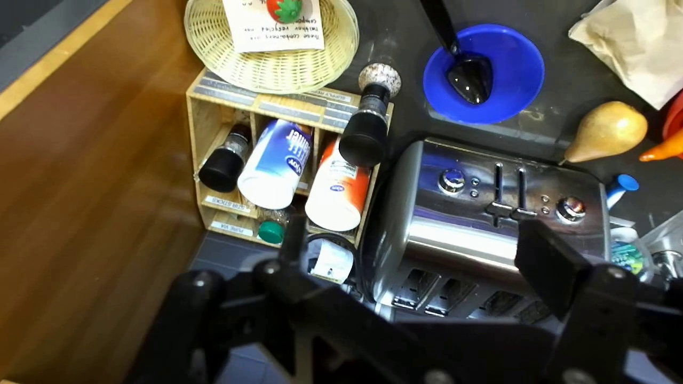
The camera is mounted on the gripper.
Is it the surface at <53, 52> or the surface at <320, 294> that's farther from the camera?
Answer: surface at <53, 52>
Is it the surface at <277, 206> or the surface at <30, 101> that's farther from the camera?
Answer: surface at <277, 206>
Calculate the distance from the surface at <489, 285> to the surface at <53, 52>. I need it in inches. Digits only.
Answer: 22.1
